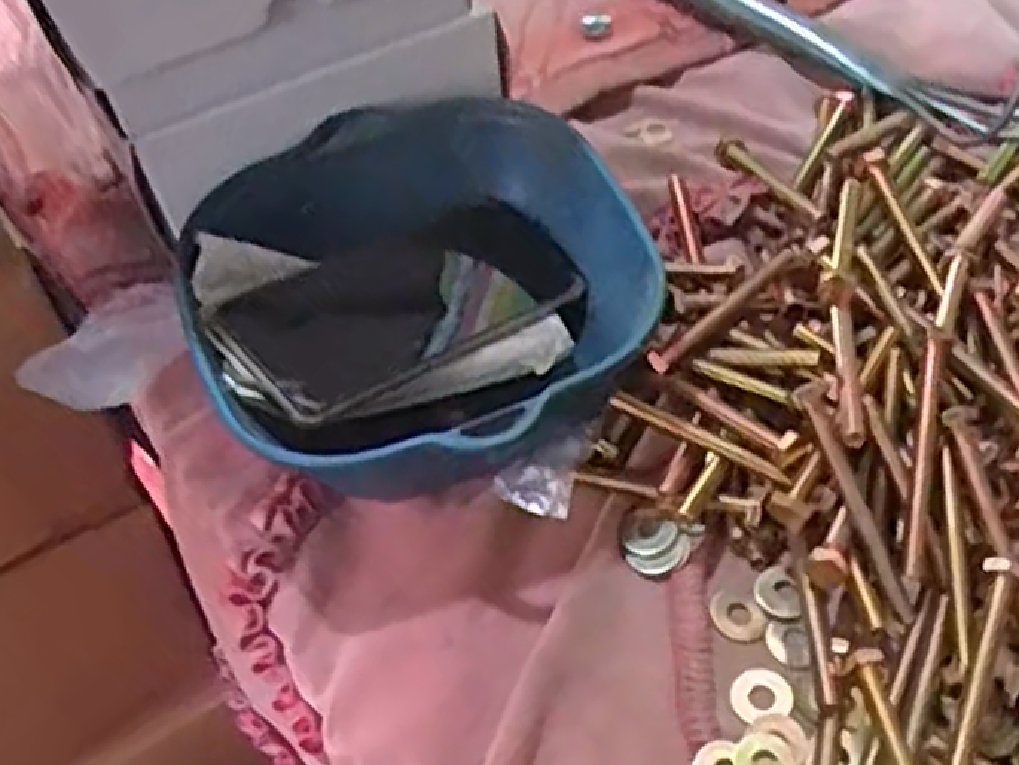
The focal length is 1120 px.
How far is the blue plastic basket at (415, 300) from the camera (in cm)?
50.6
